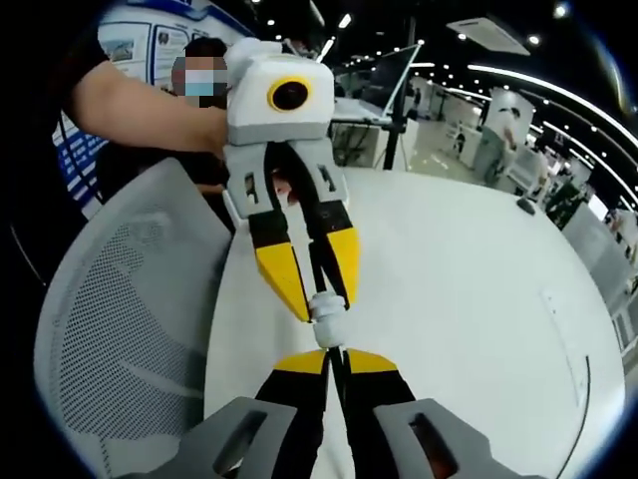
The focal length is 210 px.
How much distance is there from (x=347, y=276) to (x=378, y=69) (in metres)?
0.795

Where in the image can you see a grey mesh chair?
[110, 329]

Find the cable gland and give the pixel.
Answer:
(328, 311)

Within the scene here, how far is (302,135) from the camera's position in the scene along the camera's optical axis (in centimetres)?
14.5

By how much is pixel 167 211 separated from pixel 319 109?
0.221 meters

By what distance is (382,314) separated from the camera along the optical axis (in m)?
0.239

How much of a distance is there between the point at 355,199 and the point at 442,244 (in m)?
0.196

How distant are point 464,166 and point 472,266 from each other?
4177 mm

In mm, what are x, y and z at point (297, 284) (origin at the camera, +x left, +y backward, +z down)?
(16, -113, 20)

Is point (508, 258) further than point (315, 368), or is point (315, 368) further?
point (508, 258)

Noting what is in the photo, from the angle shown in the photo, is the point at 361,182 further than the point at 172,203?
Yes

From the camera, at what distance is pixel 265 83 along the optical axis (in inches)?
3.72

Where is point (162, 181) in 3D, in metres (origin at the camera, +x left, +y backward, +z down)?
(0.215, -0.205, -0.087)

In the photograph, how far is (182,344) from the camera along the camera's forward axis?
180 millimetres

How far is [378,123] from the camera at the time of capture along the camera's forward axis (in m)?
0.460

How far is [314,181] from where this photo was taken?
142 millimetres

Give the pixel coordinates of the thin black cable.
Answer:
(336,365)

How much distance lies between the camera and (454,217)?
41.5 cm

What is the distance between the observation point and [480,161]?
2.693 meters

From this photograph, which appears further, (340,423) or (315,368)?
(340,423)
